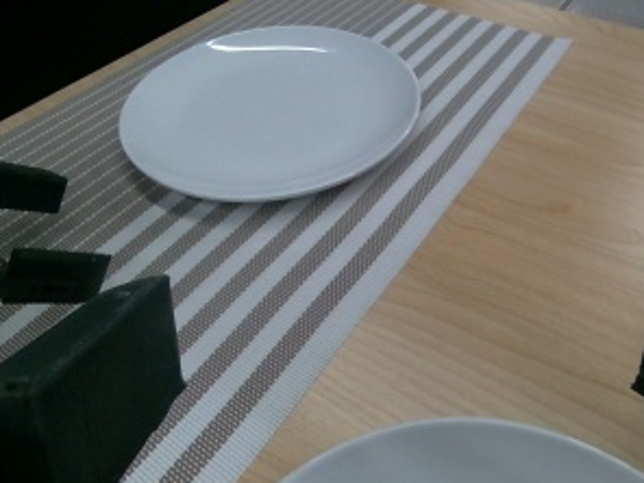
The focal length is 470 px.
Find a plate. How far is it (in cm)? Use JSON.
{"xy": [275, 109], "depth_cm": 34.2}
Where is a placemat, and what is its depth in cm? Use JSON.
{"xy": [281, 266], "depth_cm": 25.2}
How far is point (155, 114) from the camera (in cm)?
32.6
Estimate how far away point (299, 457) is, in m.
0.190
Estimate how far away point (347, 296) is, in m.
0.239
